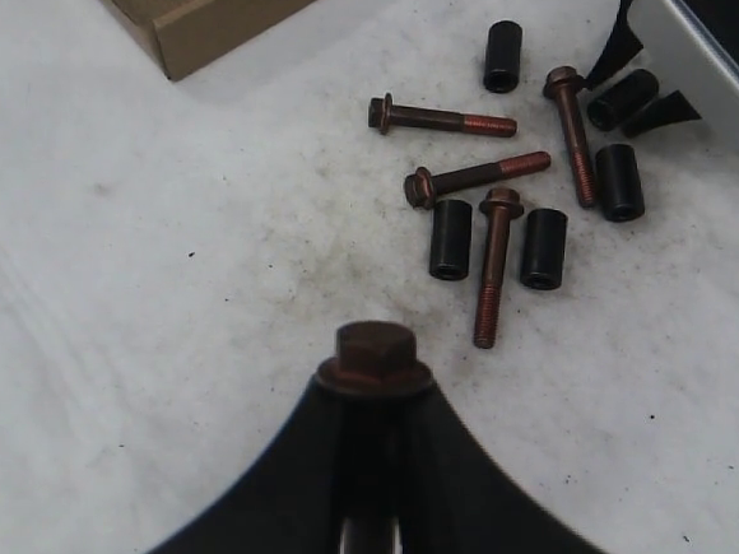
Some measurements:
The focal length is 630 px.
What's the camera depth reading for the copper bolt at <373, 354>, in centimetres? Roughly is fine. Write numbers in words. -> Ten centimetres.
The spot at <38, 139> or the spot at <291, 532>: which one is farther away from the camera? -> The spot at <38, 139>.
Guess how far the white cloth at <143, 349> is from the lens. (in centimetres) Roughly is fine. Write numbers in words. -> Twenty-seven centimetres.
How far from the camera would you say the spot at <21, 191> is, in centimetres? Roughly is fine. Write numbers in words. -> Twenty-nine centimetres.
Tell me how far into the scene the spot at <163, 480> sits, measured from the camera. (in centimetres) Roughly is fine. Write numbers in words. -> Twenty-five centimetres.
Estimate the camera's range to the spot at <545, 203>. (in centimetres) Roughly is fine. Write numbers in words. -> Thirty-one centimetres.
